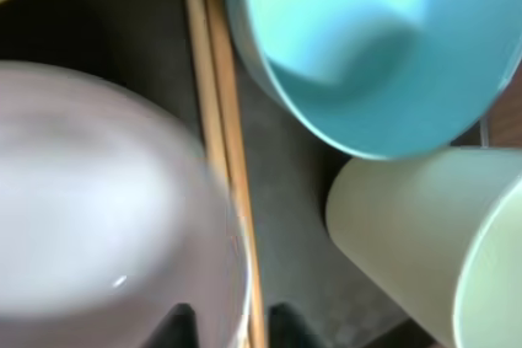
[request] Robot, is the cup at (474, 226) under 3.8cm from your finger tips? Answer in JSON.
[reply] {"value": false}
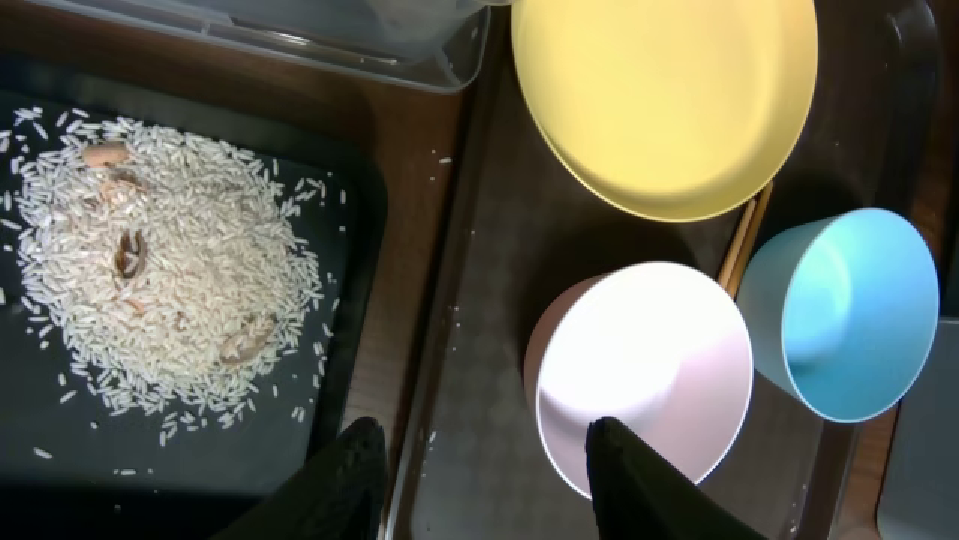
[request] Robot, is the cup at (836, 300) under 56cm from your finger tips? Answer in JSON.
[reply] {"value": true}
